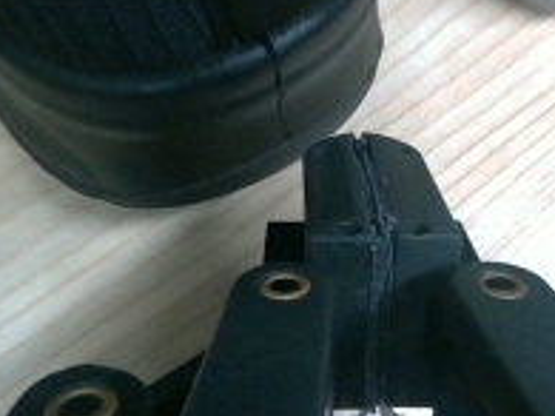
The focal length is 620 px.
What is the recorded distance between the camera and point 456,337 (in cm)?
7.1

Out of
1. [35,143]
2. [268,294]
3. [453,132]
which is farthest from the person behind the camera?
[453,132]

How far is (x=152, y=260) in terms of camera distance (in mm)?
132

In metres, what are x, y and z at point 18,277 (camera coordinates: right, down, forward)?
(-0.053, 0.014, 0.129)

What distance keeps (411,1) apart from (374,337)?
0.350ft

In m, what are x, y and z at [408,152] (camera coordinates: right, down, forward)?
(0.021, -0.009, 0.100)

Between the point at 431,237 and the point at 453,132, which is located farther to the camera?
the point at 453,132

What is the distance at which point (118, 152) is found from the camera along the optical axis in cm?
10.8

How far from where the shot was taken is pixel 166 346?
0.13 metres

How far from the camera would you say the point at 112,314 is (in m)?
0.13

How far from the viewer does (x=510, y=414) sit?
5.8cm

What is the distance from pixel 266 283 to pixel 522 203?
90 mm

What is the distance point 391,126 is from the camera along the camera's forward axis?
0.15 m

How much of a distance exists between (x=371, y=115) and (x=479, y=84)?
3.0cm

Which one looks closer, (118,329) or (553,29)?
(118,329)

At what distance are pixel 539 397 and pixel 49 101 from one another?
0.08 metres

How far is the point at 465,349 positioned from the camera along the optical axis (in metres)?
0.07

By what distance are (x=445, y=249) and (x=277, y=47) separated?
0.04 m

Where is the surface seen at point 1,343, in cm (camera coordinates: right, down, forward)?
(-5.4, 2.6, 12.5)

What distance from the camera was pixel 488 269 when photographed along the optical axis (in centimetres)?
7.7

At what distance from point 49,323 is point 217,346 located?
73mm

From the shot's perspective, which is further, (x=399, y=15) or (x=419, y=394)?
(x=399, y=15)

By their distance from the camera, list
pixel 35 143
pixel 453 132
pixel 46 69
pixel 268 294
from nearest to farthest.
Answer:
1. pixel 268 294
2. pixel 46 69
3. pixel 35 143
4. pixel 453 132
